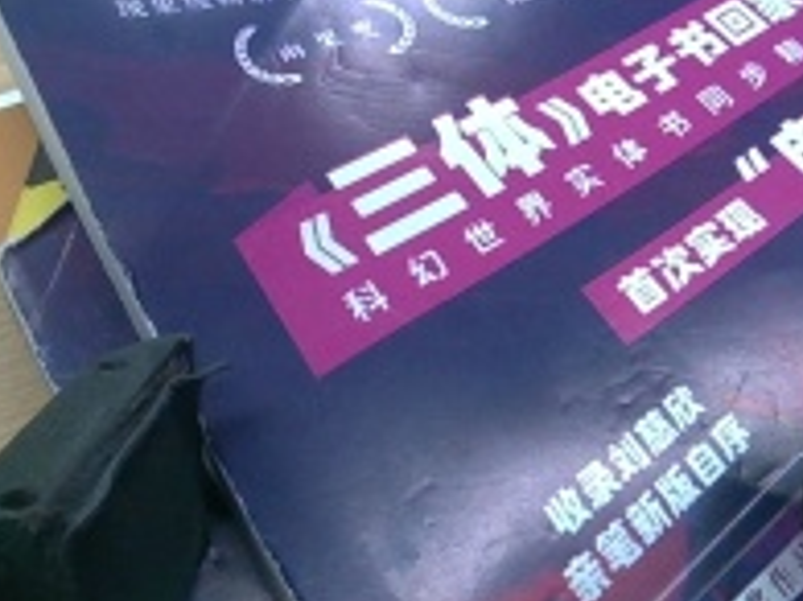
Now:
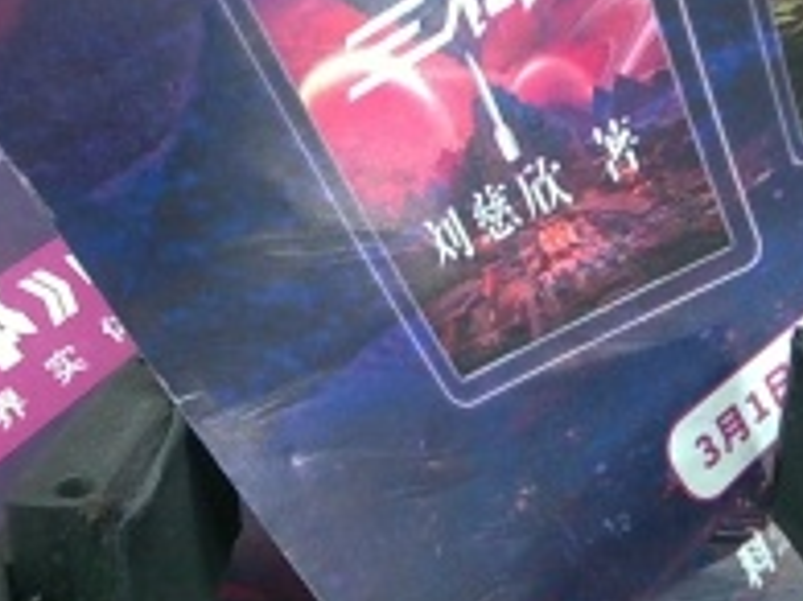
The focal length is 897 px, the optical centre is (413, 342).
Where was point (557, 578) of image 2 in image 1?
out of view
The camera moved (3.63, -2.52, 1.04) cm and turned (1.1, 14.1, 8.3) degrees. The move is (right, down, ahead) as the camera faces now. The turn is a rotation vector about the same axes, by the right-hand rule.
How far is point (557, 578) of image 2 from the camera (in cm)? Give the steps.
Same point in image 1: out of view, so can't triangulate
Estimated depth ≈ 8.9 cm
